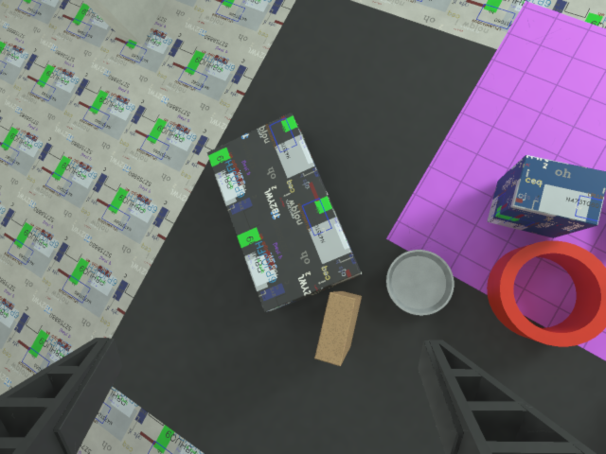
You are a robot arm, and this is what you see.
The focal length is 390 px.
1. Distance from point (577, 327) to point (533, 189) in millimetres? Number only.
143
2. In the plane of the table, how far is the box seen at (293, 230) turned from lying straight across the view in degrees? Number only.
68
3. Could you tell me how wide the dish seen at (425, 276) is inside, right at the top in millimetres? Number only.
67
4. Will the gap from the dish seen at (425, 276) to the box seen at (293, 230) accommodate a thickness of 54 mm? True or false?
False.
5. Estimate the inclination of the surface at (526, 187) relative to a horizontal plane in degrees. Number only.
0
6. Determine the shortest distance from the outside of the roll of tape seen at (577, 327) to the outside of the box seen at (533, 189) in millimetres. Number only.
11
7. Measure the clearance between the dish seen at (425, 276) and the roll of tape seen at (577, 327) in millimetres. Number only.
38
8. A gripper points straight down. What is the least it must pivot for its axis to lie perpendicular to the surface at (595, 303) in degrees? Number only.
90
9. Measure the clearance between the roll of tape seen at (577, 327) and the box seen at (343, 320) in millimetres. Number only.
137
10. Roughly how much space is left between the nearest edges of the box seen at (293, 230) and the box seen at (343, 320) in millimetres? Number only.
9
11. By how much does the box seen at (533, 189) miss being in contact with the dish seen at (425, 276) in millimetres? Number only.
68
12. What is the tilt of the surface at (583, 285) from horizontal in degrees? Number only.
90
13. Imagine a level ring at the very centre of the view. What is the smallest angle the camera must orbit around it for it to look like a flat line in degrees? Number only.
76
